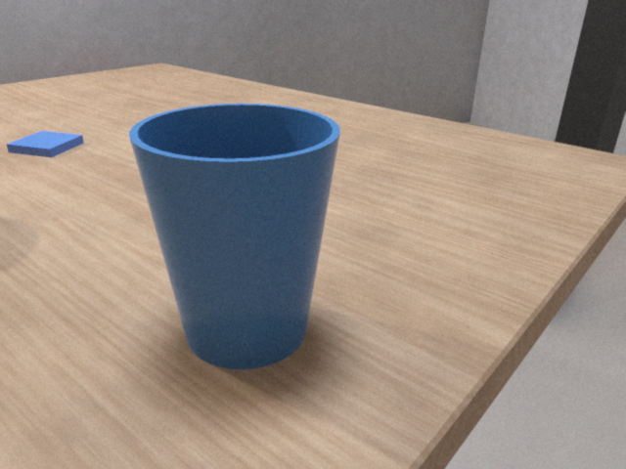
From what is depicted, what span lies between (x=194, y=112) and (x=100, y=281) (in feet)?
0.375

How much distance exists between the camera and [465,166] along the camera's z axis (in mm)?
460

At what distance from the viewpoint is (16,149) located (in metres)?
0.465

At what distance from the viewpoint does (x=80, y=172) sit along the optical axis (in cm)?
42.9

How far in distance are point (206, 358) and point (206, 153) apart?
92 mm

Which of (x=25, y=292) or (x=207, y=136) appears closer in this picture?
(x=207, y=136)

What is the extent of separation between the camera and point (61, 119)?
57.1cm

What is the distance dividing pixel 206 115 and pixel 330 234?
0.431ft

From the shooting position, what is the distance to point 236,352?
21.7 cm

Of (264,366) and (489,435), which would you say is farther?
(489,435)

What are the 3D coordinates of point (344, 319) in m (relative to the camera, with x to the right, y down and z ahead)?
(0.016, 0.042, 0.256)

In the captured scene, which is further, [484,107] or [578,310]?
[484,107]

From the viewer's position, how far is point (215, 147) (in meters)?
0.240

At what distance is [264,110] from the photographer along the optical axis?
237mm

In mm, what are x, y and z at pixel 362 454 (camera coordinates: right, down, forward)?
(18, 79, 186)

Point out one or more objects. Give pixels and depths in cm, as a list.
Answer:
- cup (239,222): 18.1 cm

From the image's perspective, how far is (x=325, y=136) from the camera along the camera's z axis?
0.216 meters

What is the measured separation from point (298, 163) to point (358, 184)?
24.4cm
